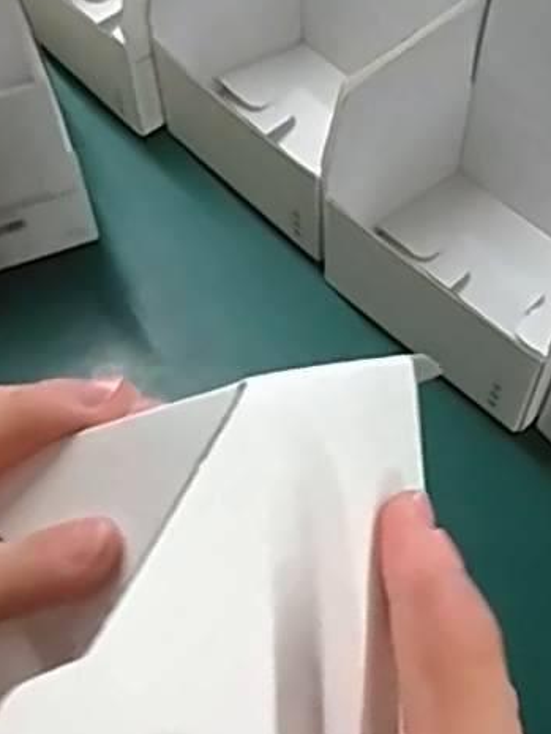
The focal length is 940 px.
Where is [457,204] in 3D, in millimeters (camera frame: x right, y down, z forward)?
(108, -93, 569)

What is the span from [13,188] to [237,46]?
0.183 metres

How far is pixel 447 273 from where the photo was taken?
53.6 cm

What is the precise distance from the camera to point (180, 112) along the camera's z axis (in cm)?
61.2

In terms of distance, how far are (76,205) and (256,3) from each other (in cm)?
17.6

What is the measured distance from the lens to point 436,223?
0.560m

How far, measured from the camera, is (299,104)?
1.972 feet

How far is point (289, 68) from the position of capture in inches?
24.66

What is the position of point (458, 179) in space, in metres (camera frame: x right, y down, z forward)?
(0.112, -0.111, 0.587)

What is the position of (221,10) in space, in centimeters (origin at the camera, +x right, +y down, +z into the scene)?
(-3.1, -20.9, 59.1)

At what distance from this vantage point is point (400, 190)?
0.563 metres

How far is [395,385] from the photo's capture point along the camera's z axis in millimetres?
234

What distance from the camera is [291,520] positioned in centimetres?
19.1

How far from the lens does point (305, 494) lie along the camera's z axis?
0.649ft
